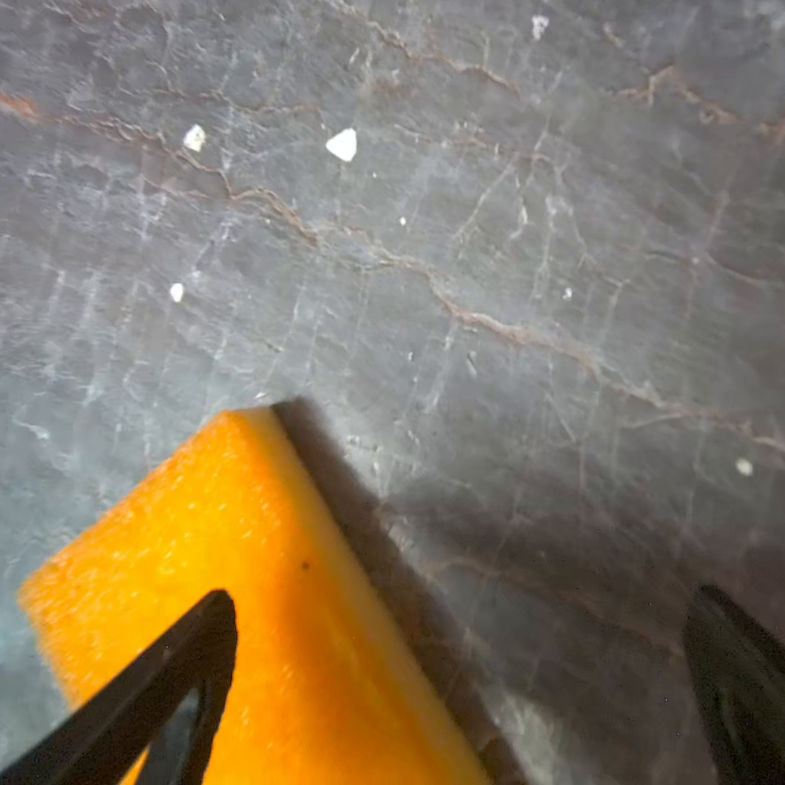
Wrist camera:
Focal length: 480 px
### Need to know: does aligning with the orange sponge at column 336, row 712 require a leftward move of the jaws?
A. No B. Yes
B

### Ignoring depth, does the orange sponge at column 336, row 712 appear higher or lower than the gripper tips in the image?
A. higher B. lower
B

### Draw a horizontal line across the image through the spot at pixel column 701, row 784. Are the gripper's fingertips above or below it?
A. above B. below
A

